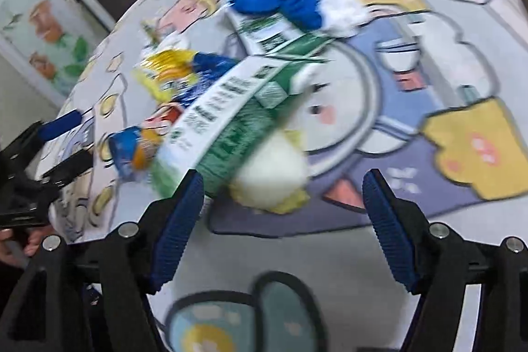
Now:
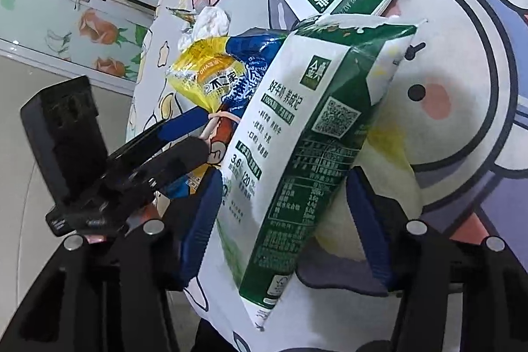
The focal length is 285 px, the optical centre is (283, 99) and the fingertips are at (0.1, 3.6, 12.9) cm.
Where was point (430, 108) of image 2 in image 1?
[322, 118]
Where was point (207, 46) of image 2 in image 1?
[175, 55]
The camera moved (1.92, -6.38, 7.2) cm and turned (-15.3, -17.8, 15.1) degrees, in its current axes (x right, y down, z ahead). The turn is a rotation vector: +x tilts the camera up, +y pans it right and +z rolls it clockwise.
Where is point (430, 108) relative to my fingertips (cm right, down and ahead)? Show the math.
Same point in image 1: (322, 118)
Lens distortion: noticeable, but triangulation still works here
With the camera's turn undone = (322, 118) rotated by (15.3, 17.8, -15.1) degrees = (415, 14)
Shift in y = 14 − 108 = -94 px
Pixels from centre = 14 − 99 = -85 px
Depth = (focal length × move down − pixels from centre × move ahead) ÷ shift = (285 × (-6.38) − (-85) × 7.2) ÷ (-94) = (-1818.3 − (-612)) ÷ (-94) = -1206.3 ÷ (-94) = 12.8 cm
Right of the camera ≈ 7.2 cm
Down from the camera ≈ 0.4 cm
From the fingertips = (right, down, depth) − fingertips = (7.2, 0.4, 12.8) − (0.1, 3.6, 12.9) = (7.1, -3.2, -0.1) cm
Between the fingers? no
